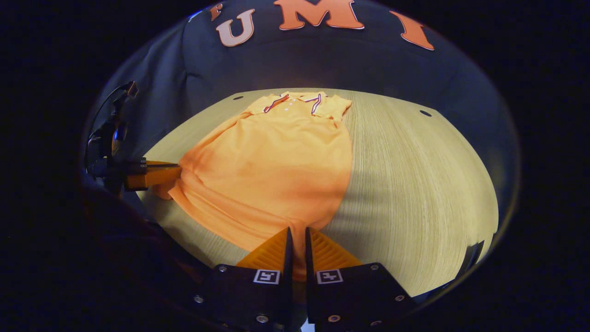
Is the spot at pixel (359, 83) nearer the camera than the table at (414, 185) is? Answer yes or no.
No.
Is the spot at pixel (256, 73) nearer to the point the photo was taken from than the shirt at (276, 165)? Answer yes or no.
No.
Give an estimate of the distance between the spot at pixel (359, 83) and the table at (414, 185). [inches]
~22.0 in.
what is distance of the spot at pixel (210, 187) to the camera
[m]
~0.186 m.
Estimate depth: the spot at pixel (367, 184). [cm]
~17.7 cm.
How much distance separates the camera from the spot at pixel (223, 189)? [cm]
~18.4 cm.
